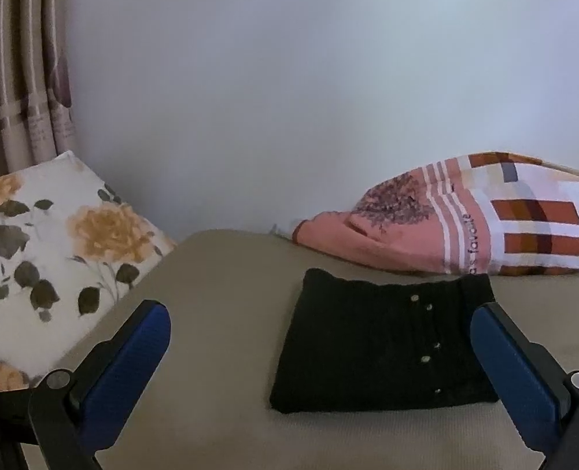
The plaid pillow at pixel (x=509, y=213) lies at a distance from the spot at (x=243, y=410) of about 48.4cm.
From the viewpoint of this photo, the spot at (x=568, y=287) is 44.7cm away.
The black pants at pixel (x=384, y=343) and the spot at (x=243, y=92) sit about 57.8cm from each other.
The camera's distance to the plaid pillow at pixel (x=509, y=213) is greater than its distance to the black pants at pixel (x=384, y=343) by 10.7cm.
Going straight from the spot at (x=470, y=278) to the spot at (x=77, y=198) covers 71.2cm.
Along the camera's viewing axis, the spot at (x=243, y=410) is 35.7cm out.
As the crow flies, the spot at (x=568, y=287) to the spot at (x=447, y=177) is 31.9cm.
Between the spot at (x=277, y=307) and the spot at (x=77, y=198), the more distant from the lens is the spot at (x=77, y=198).
